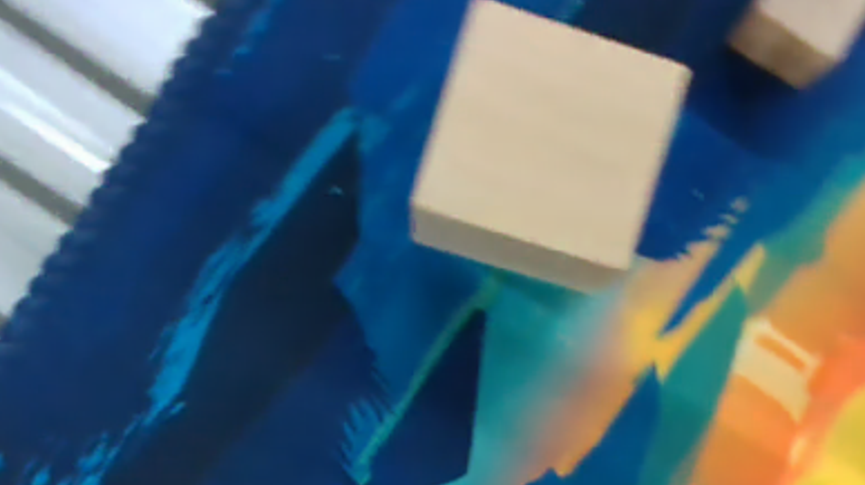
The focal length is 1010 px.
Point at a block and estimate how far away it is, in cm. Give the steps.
Location: (557, 115)
Endpoints: (437, 116), (655, 183)
Size in pixels = sqrt((655 - 437)^2 + (183 - 116)^2) = 228 px
Actual size ≈ 6.1 cm
Depth = focal length * actual size / size in pixels = 1010 * 6.1 / 228 = 27.0 cm
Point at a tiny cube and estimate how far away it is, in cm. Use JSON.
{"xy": [816, 1], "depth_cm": 31.0}
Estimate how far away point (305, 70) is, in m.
0.323
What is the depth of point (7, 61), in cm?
31.4
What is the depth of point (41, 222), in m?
0.313
